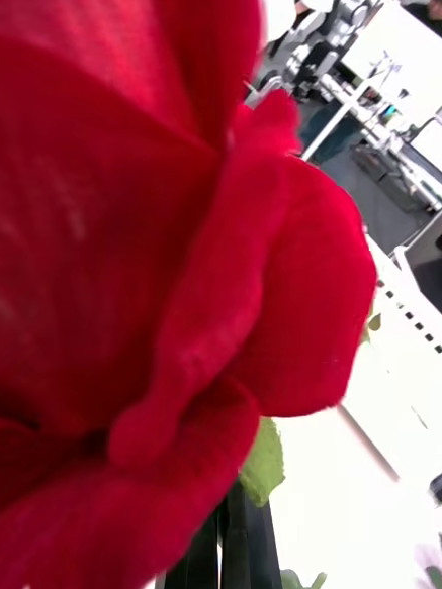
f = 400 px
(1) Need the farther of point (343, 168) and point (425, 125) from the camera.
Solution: point (343, 168)
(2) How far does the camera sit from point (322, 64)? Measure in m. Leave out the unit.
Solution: 1.86
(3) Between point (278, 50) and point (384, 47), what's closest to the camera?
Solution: point (278, 50)
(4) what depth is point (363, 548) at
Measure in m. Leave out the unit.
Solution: 0.44
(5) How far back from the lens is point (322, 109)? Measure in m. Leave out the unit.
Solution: 2.81
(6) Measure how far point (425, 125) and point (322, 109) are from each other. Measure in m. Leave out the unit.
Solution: 0.70
